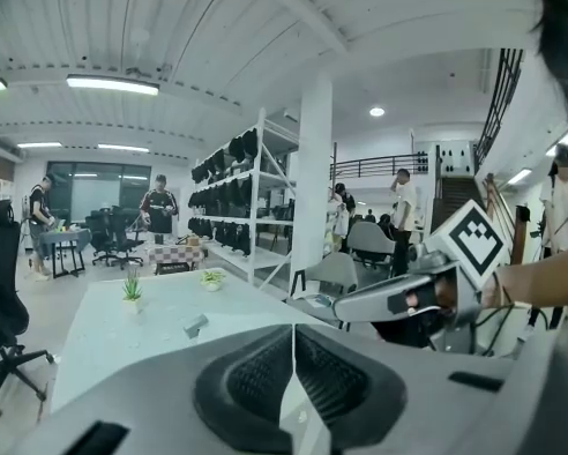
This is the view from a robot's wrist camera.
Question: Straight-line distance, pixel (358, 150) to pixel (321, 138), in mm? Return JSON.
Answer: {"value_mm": 6394}

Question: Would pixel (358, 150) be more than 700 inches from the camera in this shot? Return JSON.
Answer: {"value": false}

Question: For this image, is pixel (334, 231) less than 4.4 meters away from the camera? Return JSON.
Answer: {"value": true}

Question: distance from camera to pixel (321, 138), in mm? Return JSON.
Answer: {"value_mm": 1623}

